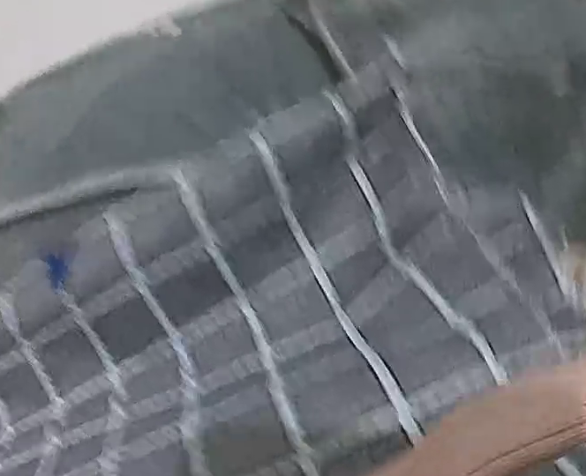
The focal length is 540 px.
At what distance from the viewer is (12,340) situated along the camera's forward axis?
283 millimetres

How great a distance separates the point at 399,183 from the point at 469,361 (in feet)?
0.32

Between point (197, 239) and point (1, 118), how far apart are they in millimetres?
278

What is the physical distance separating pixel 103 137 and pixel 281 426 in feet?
0.70

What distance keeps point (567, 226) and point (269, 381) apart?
0.17 m

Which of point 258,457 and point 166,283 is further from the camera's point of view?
point 166,283

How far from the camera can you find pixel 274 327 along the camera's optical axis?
0.893 ft

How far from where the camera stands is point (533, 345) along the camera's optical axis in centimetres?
20.6

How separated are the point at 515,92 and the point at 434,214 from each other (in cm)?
8.0

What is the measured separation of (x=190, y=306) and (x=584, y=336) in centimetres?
19.4

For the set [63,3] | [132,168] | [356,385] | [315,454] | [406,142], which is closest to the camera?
[315,454]

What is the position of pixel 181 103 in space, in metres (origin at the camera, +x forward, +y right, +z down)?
(0.328, -0.071, -0.084)

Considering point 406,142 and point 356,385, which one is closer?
point 356,385

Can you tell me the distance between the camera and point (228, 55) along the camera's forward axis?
347 millimetres

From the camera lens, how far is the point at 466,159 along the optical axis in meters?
0.26

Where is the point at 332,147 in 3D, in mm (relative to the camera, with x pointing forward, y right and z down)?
(274, 18, -46)

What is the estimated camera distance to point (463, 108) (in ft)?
0.86

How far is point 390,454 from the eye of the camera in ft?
0.61

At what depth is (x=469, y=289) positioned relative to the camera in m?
0.23

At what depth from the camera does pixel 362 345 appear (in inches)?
9.39

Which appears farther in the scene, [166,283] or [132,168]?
[132,168]

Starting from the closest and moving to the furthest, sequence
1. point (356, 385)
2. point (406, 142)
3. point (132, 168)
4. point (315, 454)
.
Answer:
point (315, 454) < point (356, 385) < point (406, 142) < point (132, 168)

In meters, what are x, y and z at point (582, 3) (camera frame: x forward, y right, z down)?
(0.261, 0.151, -0.144)
